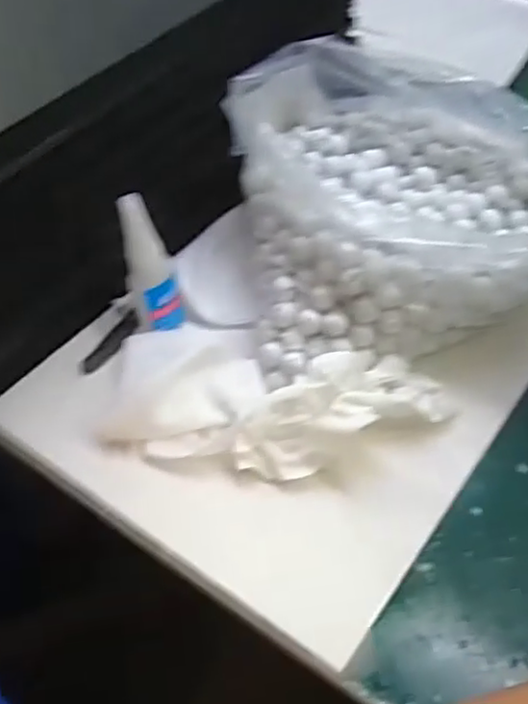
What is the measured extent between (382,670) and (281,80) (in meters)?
0.416

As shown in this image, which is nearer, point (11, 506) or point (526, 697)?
point (526, 697)

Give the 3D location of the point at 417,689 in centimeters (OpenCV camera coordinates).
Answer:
(7.6, 16.6, 32.2)

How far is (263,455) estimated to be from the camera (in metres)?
0.405

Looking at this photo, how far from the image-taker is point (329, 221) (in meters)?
0.427

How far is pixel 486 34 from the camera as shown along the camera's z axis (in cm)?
72.2

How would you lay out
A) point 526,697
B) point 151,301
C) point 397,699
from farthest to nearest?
1. point 151,301
2. point 397,699
3. point 526,697

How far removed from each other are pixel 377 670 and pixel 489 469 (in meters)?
0.139

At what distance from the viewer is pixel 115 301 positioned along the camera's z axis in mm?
514

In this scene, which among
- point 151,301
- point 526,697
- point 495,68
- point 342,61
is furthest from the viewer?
point 495,68

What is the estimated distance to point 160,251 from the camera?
450 mm

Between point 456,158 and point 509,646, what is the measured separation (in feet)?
1.111

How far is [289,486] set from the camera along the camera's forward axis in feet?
1.320

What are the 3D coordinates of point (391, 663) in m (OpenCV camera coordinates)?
(0.065, 0.158, 0.334)

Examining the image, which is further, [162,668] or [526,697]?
[162,668]

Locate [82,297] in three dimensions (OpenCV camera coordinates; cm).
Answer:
(-13.0, -3.8, 49.3)

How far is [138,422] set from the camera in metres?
0.419

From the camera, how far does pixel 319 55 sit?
0.520 meters

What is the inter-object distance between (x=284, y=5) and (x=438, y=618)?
450 millimetres

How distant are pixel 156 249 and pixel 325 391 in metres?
0.146

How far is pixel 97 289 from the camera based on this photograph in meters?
0.501

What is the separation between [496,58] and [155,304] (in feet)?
1.483

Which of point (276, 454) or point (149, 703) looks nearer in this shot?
point (276, 454)
